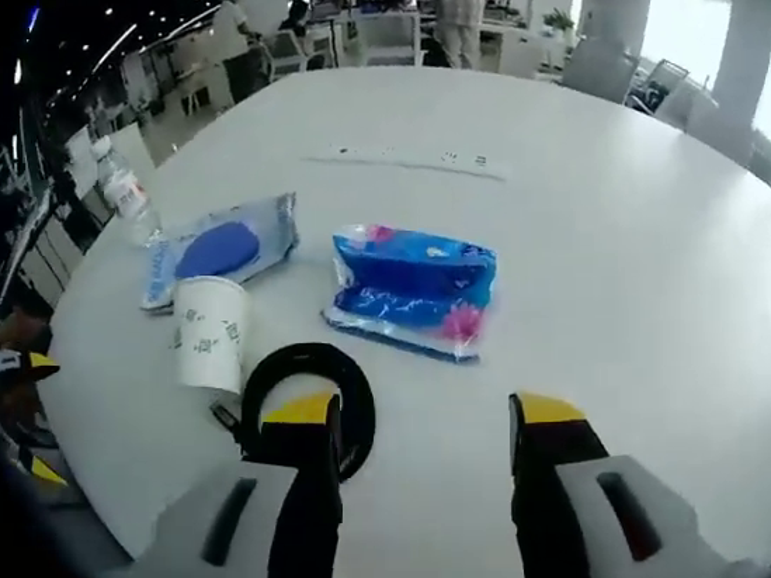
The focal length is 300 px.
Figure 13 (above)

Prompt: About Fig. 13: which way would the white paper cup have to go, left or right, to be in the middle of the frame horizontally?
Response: Right.

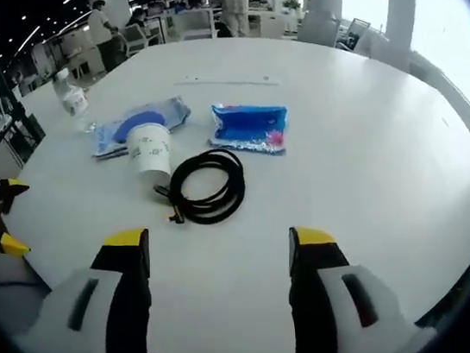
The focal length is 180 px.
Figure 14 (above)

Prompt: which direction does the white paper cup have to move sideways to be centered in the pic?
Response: Right.

